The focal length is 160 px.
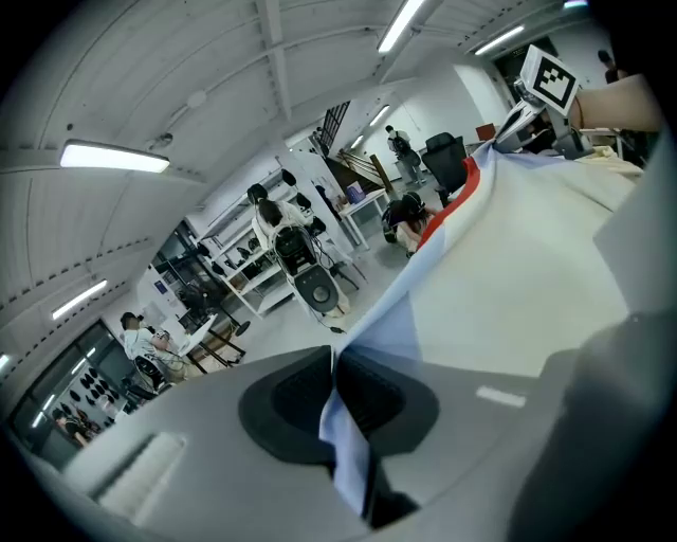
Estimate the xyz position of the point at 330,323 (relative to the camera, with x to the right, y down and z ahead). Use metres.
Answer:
(-0.036, 0.628, 1.712)

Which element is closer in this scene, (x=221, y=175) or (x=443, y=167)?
(x=443, y=167)

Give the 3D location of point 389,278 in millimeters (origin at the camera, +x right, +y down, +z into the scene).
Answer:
(638, 137, 1756)

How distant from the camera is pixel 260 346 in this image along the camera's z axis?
2094mm

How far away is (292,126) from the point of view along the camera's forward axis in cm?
234.9

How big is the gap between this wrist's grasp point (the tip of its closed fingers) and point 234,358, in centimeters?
284.4

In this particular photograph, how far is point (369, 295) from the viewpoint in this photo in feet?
5.662

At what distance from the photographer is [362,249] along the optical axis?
9.517 ft

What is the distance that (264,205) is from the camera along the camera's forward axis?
1.195m

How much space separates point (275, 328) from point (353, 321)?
1.425m

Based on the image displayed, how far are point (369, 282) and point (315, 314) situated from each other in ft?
2.678

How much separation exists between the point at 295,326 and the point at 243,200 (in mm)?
2047

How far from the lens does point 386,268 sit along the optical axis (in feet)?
6.424

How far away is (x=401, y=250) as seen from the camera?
209.7cm

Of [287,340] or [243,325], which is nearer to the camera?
[287,340]

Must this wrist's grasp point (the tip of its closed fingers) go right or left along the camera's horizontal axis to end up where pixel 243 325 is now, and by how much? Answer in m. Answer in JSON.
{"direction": "left", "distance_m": 1.938}

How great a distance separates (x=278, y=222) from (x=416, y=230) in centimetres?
139.7

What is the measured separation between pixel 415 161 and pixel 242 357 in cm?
538.2

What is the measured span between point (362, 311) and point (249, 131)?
334.4cm

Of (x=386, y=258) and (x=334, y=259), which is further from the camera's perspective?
(x=386, y=258)

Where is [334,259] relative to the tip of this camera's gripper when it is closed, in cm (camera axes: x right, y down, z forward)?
(0.2, -13.2, 163.3)

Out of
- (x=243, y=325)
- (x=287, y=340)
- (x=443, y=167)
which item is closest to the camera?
(x=443, y=167)

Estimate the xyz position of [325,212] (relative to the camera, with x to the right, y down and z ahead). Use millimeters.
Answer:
(-159, -1022, 2877)

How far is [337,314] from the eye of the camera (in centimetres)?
171.2

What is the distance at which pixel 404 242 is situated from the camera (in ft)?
6.057

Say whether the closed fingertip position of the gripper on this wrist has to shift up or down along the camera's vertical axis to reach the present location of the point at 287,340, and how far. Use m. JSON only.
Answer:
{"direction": "down", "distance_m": 0.895}

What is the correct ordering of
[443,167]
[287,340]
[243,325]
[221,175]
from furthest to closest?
[243,325]
[221,175]
[287,340]
[443,167]
